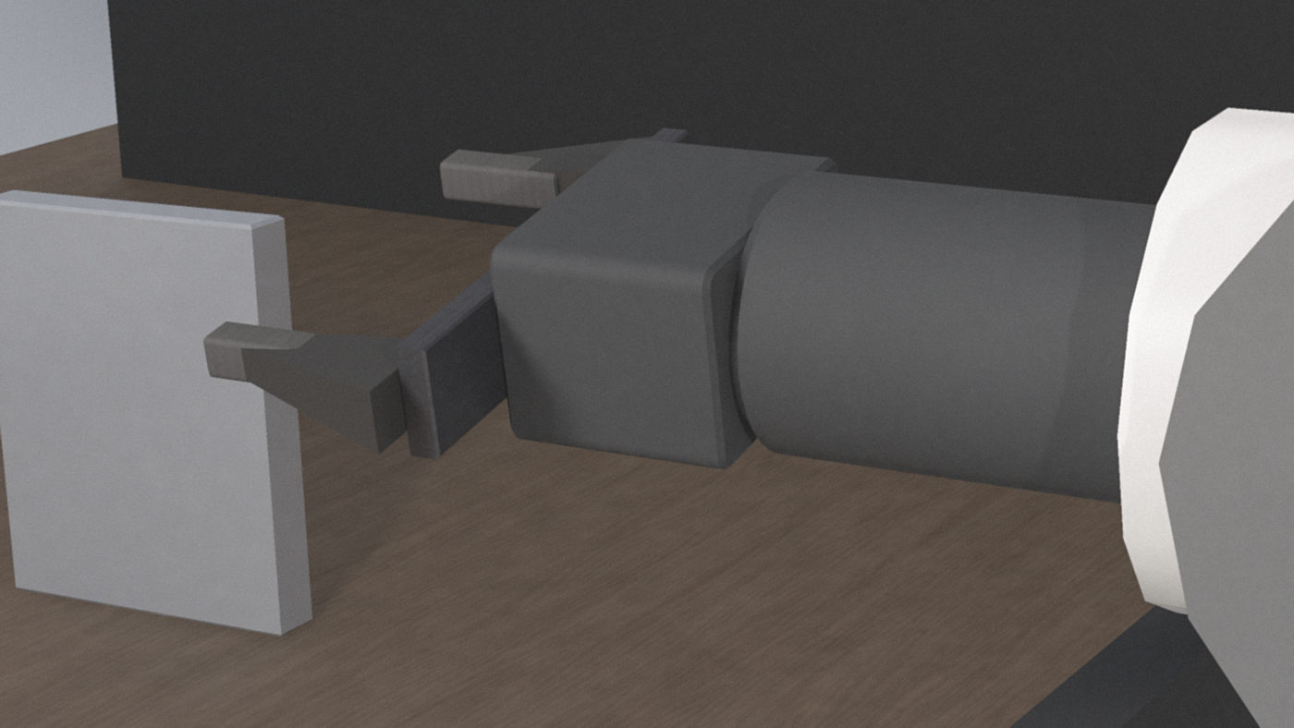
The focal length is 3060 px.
Identify whichever of point (x=1068, y=681) and point (x=1039, y=184) lies farther from the camera. -> point (x=1039, y=184)
Point (x=1104, y=601) is how far from the camera? -> 3.21 m
please estimate depth for point (x=168, y=703) -> 3.02 m
What is the depth value of point (x=973, y=241)? -> 0.49 m
Point (x=37, y=412) is how far from the camera? -> 3.29 m
Depth estimate for point (x=1011, y=529), please. -> 3.45 m
